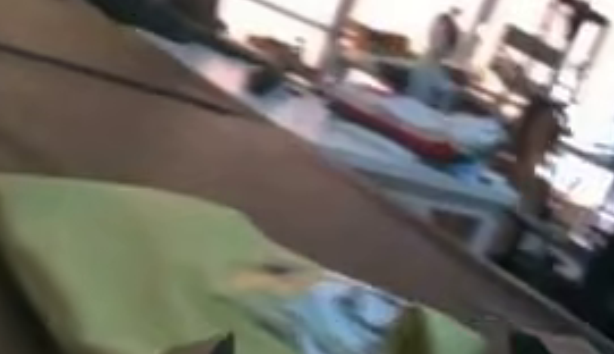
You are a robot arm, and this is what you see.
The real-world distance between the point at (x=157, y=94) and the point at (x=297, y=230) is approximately 14 in.
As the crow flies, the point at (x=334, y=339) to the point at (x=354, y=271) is 5 in.
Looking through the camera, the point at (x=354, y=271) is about 22 in away.
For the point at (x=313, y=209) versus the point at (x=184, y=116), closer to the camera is the point at (x=313, y=209).
